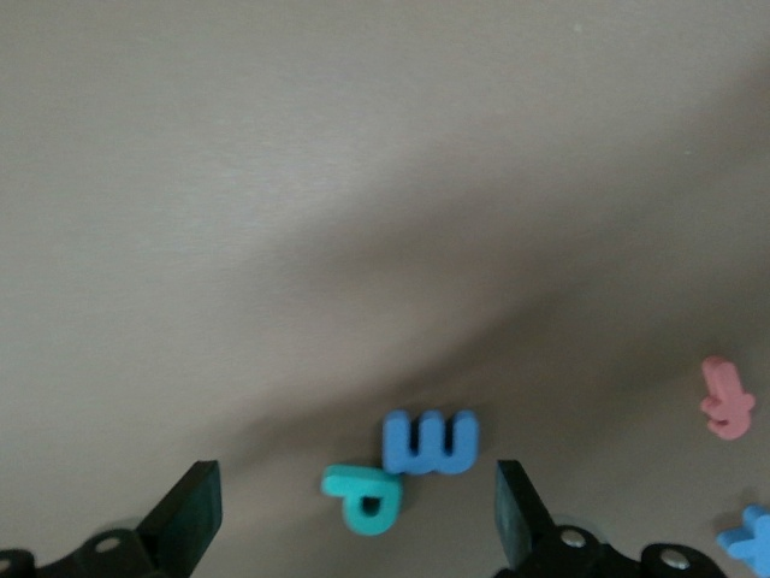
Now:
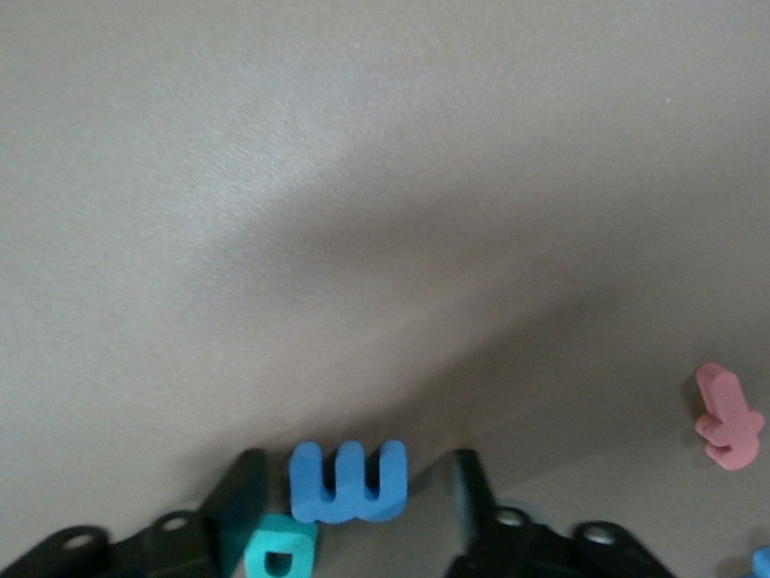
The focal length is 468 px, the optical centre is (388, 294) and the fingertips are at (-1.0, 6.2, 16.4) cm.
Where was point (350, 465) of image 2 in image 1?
[431, 429]
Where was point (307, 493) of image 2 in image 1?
[396, 450]
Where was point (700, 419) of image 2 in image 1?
[705, 400]
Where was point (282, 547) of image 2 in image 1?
[374, 492]
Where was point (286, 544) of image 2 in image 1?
[378, 490]
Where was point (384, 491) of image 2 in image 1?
[457, 450]
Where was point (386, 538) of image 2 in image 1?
[458, 488]
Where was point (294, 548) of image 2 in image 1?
[384, 493]
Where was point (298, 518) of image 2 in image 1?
[388, 469]
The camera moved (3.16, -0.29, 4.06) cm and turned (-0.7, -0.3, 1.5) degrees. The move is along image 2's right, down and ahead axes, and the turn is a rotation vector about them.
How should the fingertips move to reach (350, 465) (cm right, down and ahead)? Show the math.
Same point in image 1: (431, 429)
Lens distortion: small
Without the rotation = (431, 429) rotated by (0.7, 0.3, -1.5) degrees = (437, 422)
Shift in x = 437 − 350 = 87 px
Pixels from centre = 437 − 388 = 49 px
Depth = (focal length × move right − pixels from centre × move ahead) / shift = (468 × 3.16 − 49 × 4.06) / 87 = (1478.88 − 198.94) / 87 = 1279.94 / 87 = 14.7 cm
Right of the camera = (x − centre x) × depth / focal length = (350 − 388) × 14.7 / 468 = -1.2 cm
Down from the camera = (y − centre y) × depth / focal length = (465 − 294) × 14.7 / 468 = 5.4 cm
From the fingertips = (right, down, depth) − fingertips = (-1.2, 5.4, 14.7) − (-1.0, 6.2, 16.4) = (-0.2, -0.8, -1.7) cm
If I closed now, would that point be between the fingertips? yes
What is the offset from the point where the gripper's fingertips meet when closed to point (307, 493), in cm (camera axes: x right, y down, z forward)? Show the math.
Same point in image 1: (396, 450)
Lens distortion: small
Without the rotation = (396, 450) rotated by (0.7, 0.3, -1.5) degrees = (402, 443)
Shift in x = 402 − 307 = 95 px
Pixels from centre = 402 − 388 = 14 px
Depth = (focal length × move right − pixels from centre × move ahead) / shift = (468 × 3.16 − 14 × 4.06) / 95 = (1478.88 − 56.84) / 95 = 1422.04 / 95 = 15.0 cm
Right of the camera = (x − centre x) × depth / focal length = (307 − 388) × 15.0 / 468 = -2.6 cm
Down from the camera = (y − centre y) × depth / focal length = (493 − 294) × 15.0 / 468 = 6.4 cm
From the fingertips = (right, down, depth) − fingertips = (-2.6, 6.4, 15.0) − (-1.0, 6.2, 16.4) = (-1.6, 0.2, -1.4) cm
If I closed now, would that point be between the fingertips? yes
